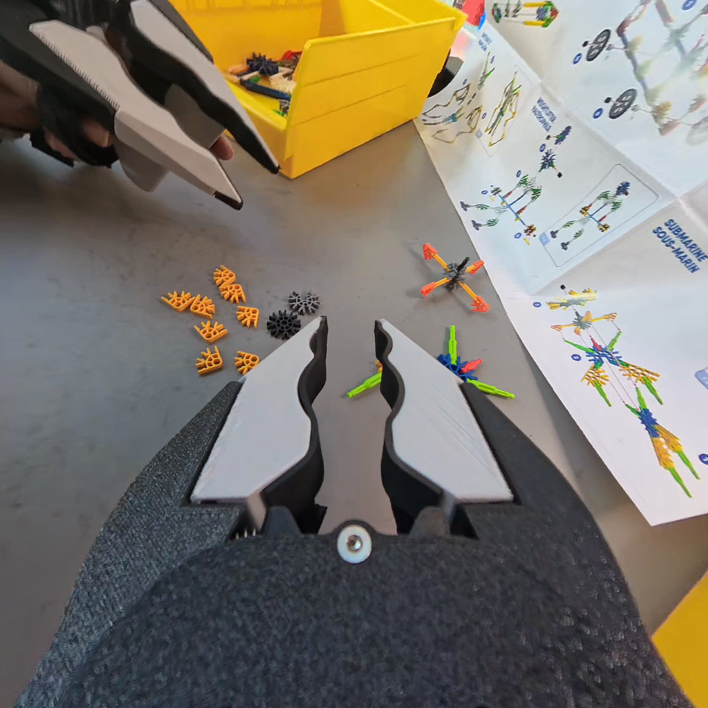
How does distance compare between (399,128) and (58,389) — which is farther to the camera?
(399,128)

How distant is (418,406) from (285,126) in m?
0.253

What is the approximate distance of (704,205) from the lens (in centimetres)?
20.2

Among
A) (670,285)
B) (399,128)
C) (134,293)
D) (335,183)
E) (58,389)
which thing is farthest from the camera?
(399,128)

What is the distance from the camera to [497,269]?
29.1 centimetres

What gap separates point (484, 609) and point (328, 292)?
210 millimetres

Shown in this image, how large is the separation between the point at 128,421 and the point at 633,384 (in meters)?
0.327

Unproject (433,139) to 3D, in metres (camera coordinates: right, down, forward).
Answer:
(0.106, -0.284, 0.395)

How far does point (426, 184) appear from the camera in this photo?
1.115 ft

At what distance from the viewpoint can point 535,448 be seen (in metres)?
0.074

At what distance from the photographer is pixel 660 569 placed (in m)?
0.180

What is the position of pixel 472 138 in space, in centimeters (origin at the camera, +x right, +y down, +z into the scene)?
(15.3, -27.6, 38.2)

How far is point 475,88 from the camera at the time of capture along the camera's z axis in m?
0.391

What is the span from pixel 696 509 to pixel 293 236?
1.051 feet

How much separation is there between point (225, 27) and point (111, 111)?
0.308 m

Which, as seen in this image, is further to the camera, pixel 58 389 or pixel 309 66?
pixel 309 66

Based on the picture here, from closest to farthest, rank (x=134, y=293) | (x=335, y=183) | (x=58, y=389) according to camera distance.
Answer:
1. (x=58, y=389)
2. (x=134, y=293)
3. (x=335, y=183)

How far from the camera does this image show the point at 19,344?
0.164 metres

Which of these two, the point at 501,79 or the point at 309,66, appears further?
the point at 501,79

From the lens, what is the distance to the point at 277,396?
9.0 cm

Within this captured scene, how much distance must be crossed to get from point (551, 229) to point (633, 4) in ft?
0.513

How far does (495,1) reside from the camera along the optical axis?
34.6 cm

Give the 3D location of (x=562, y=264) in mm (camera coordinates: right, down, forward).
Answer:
(185, -79, 263)
